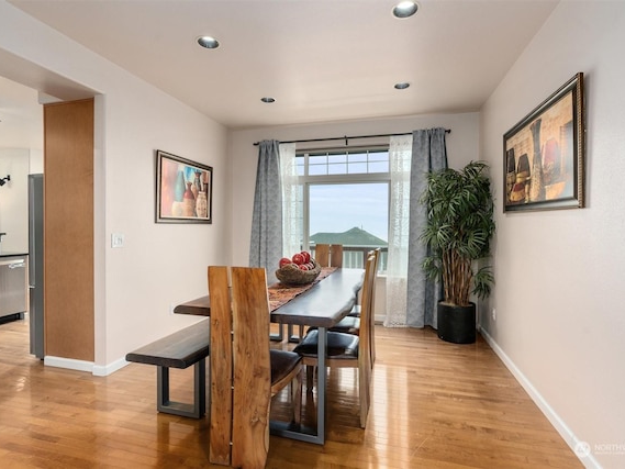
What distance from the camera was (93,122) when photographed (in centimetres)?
295

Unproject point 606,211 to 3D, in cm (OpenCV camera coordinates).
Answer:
(138, -11, 173)

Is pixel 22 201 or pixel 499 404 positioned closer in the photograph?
pixel 499 404

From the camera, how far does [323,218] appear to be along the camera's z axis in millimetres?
4934

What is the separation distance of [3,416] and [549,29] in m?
4.27

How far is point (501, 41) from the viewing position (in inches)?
105

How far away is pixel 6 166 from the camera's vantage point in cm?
601

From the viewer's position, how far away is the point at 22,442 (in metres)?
2.00

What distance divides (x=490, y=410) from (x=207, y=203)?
360 cm

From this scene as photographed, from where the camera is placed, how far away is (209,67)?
3.06m

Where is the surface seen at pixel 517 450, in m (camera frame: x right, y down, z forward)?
(1.11, 1.17, 1.99)

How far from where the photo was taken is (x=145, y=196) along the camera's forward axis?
11.2 feet

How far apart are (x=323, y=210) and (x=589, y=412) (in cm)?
354

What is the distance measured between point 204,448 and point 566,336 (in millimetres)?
2143

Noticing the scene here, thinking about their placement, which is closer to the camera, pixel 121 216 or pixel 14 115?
pixel 121 216

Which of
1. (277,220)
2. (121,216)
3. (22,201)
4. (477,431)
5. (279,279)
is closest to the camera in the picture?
(477,431)

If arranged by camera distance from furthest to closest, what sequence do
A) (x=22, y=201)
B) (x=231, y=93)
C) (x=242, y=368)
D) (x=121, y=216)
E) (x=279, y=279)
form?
(x=22, y=201) > (x=231, y=93) > (x=121, y=216) > (x=279, y=279) > (x=242, y=368)

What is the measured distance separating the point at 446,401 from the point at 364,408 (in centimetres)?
74

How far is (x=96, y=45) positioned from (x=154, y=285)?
2.14m

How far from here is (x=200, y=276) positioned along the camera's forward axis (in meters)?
4.50

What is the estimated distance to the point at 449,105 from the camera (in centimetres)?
412

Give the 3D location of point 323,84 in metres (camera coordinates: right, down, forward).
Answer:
(0.10, -1.42, 3.42)

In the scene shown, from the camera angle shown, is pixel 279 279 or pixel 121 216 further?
pixel 121 216
